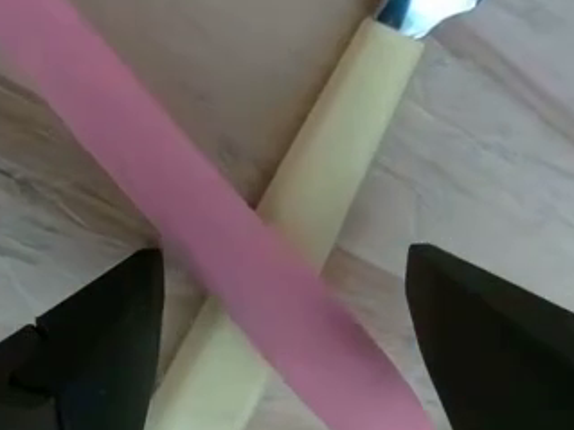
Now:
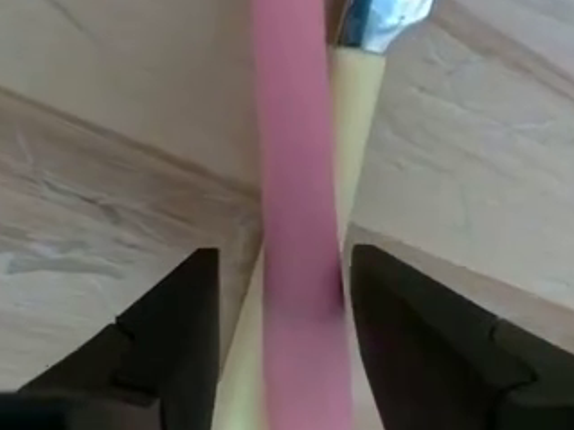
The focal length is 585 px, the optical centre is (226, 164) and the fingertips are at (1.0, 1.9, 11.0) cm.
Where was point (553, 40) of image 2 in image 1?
[529, 49]
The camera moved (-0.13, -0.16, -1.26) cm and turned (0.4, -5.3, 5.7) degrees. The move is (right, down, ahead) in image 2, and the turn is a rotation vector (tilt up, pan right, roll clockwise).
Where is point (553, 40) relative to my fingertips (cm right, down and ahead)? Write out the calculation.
Same point in image 1: (529, 49)
Lens distortion: small
With the camera's turn undone = (529, 49) rotated by (-0.4, 5.3, -5.7) degrees = (587, 13)
Parallax in x = 587 - 553 = 34 px
Pixels from centre = 587 - 226 = 361 px
Depth = (focal length * move right - pixels from centre * move ahead) / parallax = (585 * (-0.13) - 361 * (-1.26)) / 34 = (-76.05 - (-454.86)) / 34 = 378.81 / 34 = 11.1 cm
Right of the camera = (x - centre x) * depth / focal length = (553 - 226) * 11.1 / 585 = 6.2 cm
Down from the camera = (y - centre y) * depth / focal length = (40 - 164) * 11.1 / 585 = -2.4 cm
Offset = (right, down, depth) - fingertips = (6.2, -2.4, 11.1) - (1.0, 1.9, 11.0) = (5.2, -4.3, 0.1) cm
Between the fingers? no
